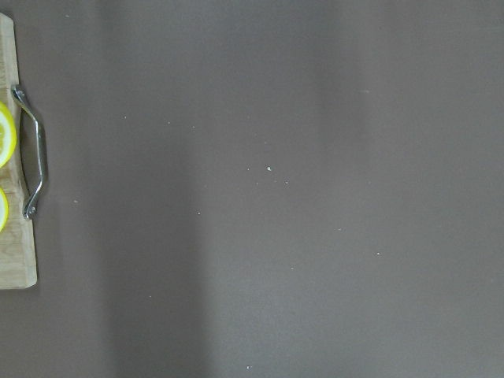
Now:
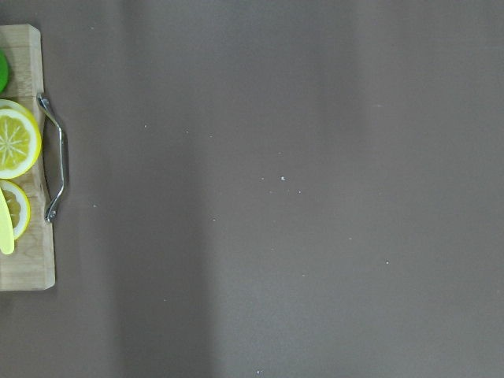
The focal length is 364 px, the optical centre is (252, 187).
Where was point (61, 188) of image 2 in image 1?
[40, 183]
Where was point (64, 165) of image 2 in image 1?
[43, 160]
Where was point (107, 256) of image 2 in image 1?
[90, 252]
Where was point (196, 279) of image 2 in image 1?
[182, 274]
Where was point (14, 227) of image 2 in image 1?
out of view
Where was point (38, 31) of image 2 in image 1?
[11, 20]
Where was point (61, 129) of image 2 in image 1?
[37, 122]
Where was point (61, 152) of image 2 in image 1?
[38, 146]
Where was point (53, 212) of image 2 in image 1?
[33, 208]
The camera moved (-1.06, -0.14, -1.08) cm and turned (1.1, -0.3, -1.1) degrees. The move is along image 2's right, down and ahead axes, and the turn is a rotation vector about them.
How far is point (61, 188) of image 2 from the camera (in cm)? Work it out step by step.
In image 1: (40, 183)
Lens distortion: small
Corrected for the turn = (40, 183) rotated by (-1.1, 0.3, 1.1) degrees = (43, 186)
Shift in x = 43 - 61 = -18 px
Pixels from centre = 43 - 252 = -209 px
Depth = (focal length * move right - pixels from centre * move ahead) / shift = (364 * (-1.06) - (-209) * (-1.08)) / (-18) = (-385.84 - 225.72) / (-18) = -611.56 / (-18) = 34.0 cm
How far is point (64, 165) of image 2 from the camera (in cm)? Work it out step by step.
In image 1: (43, 160)
Lens distortion: small
Corrected for the turn = (43, 160) rotated by (-1.1, 0.3, 1.1) degrees = (46, 163)
Shift in x = 46 - 64 = -18 px
Pixels from centre = 46 - 252 = -206 px
Depth = (focal length * move right - pixels from centre * move ahead) / shift = (364 * (-1.06) - (-206) * (-1.08)) / (-18) = (-385.84 - 222.48) / (-18) = -608.32 / (-18) = 33.8 cm
